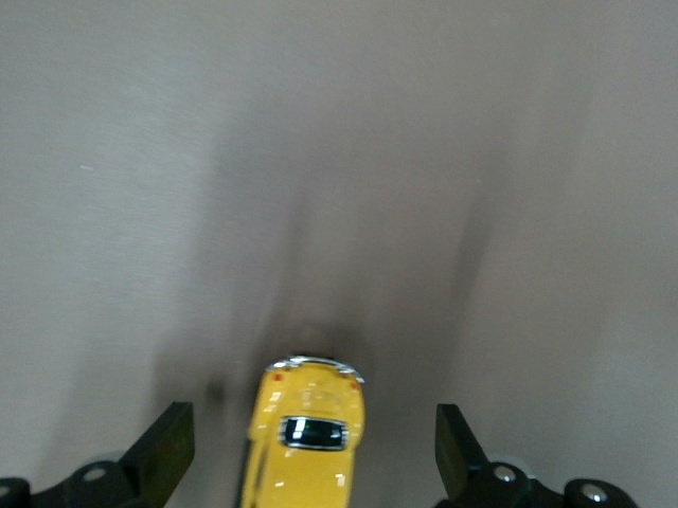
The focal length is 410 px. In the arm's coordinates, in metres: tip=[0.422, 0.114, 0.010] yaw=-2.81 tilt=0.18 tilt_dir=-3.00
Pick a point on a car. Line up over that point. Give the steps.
Car: at (304, 433)
Where the gripper would land: (316, 413)
Error right in the image ≈ -0.005 m
Error up in the image ≈ -0.003 m
Image right, in the arm's axes = (cos(yaw), sin(yaw)) = (cos(-2.81), sin(-2.81)) = (-0.946, -0.326)
Image up, in the arm's axes = (-sin(yaw), cos(yaw)) = (0.326, -0.946)
Move = error right × image right + error up × image up = -0.005 × (-0.946, -0.326) + (-0.003) × (0.326, -0.946) = (0.004, 0.004) m
Target = tip + move = (0.422, 0.114) + (0.004, 0.004) = (0.426, 0.118) m
Distance to move = √(0.004² + 0.004²) = 0.006 m
Lined up before moving (within 0.02 m)? 0.006 < 0.02, so yes
